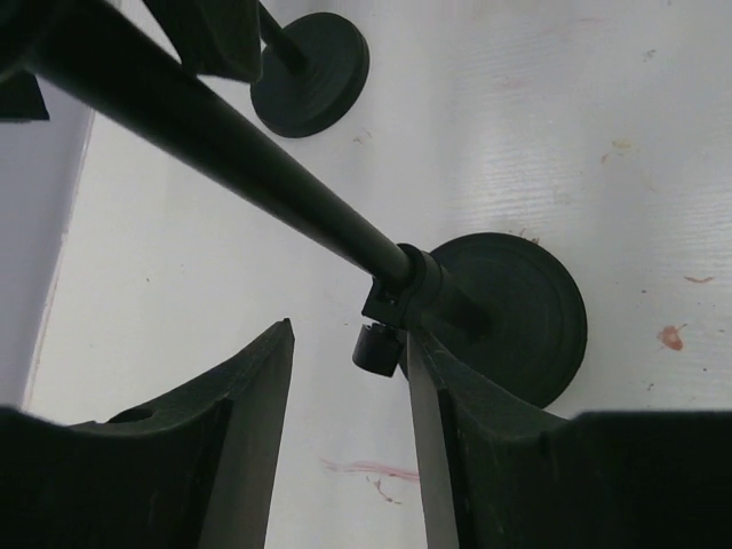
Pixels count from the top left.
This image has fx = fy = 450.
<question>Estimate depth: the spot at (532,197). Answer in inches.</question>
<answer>11.2</answer>
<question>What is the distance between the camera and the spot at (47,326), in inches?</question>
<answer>18.2</answer>
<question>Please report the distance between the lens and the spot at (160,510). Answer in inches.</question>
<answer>2.4</answer>
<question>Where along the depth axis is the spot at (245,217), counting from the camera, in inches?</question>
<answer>14.9</answer>
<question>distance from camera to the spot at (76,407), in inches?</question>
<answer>16.4</answer>
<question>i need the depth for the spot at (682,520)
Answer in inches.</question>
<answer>1.2</answer>
